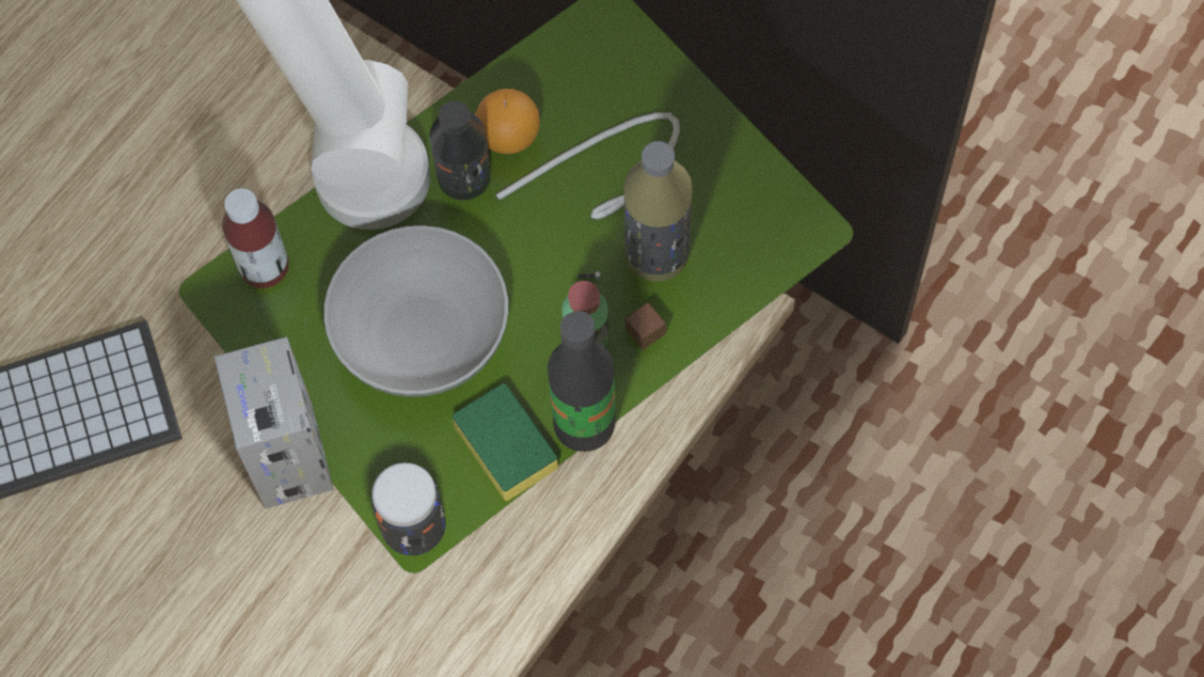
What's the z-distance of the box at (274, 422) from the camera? Close to 6.4 ft.
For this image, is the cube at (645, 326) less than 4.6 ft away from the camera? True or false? False
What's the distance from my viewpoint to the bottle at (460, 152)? Roughly 7.0 ft from the viewpoint.
